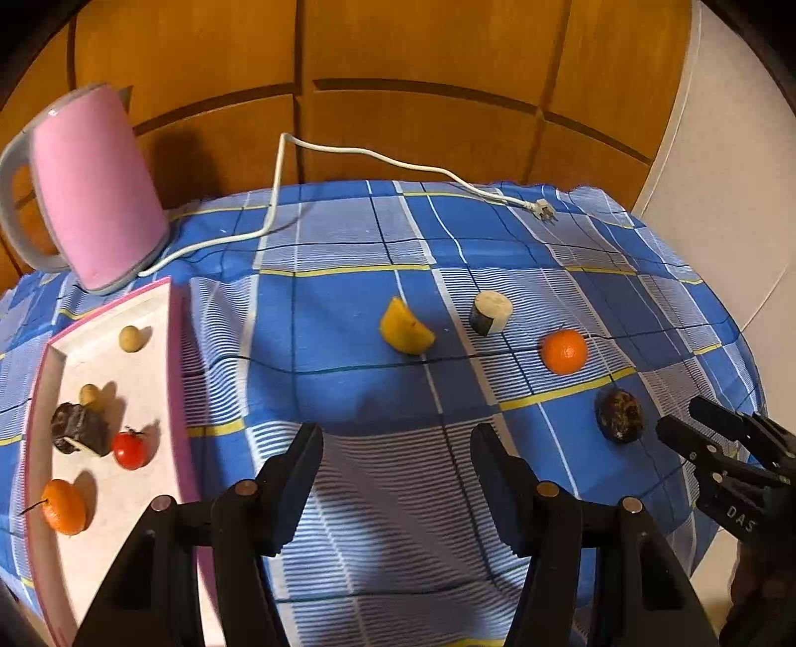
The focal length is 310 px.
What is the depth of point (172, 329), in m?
0.185
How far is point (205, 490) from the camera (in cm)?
14.2
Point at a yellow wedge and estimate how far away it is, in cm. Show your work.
Pixel: (402, 331)
Edges: (385, 311), (424, 352)
Size in the image = √((424 − 385)² + (352 − 311)²) = 57 px
Physical size ≈ 4.0 cm
Distance = focal length × physical size / size in the image = 310 × 4.0 / 57 = 21.8 cm
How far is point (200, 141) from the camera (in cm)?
29.4
